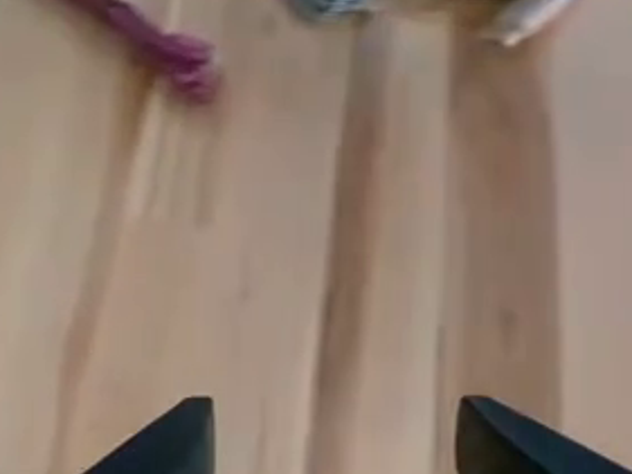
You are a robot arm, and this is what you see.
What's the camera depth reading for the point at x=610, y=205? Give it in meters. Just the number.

0.29

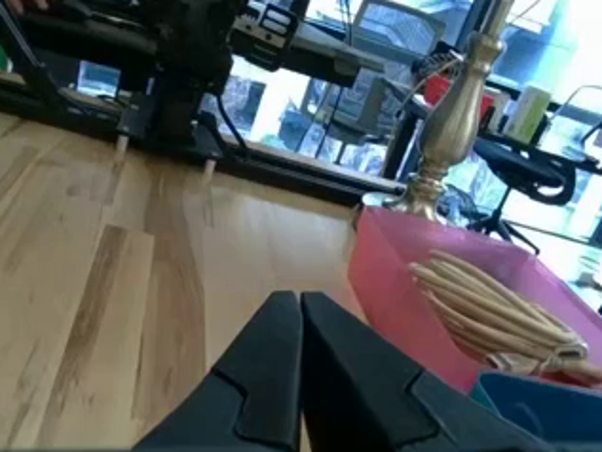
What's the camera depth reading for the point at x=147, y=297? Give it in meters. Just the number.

0.45

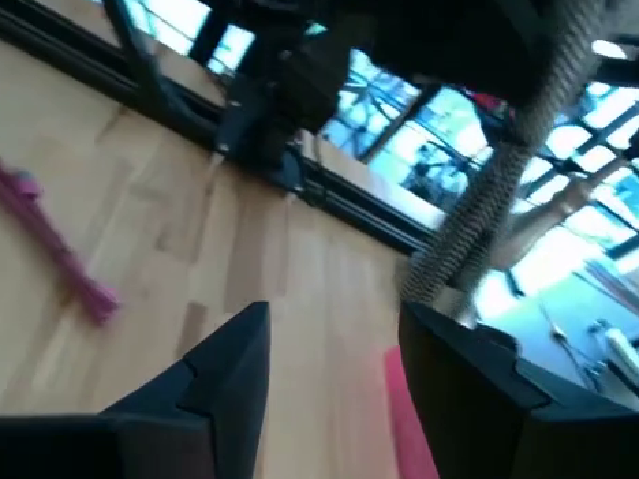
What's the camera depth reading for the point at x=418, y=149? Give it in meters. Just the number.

3.00

